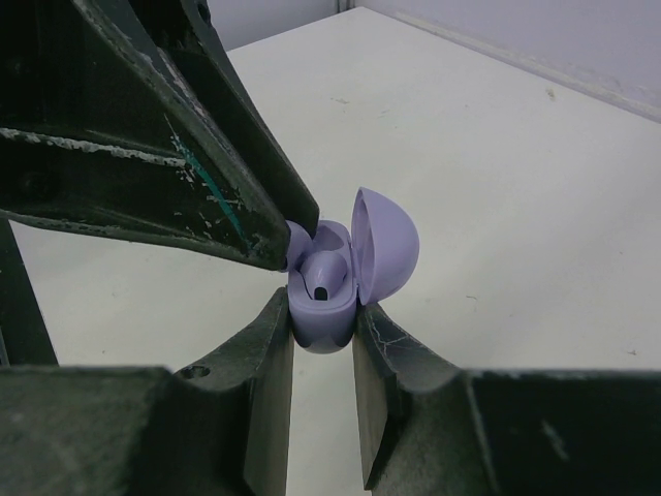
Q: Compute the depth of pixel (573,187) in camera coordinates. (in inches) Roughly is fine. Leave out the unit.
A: 17
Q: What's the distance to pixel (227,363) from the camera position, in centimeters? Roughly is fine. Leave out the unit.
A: 8
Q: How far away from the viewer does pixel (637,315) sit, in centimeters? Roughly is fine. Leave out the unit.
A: 33
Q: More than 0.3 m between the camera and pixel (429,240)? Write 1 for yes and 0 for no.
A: 1
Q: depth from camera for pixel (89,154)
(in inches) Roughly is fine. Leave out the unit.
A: 4
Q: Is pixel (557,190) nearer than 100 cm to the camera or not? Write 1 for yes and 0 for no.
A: 1
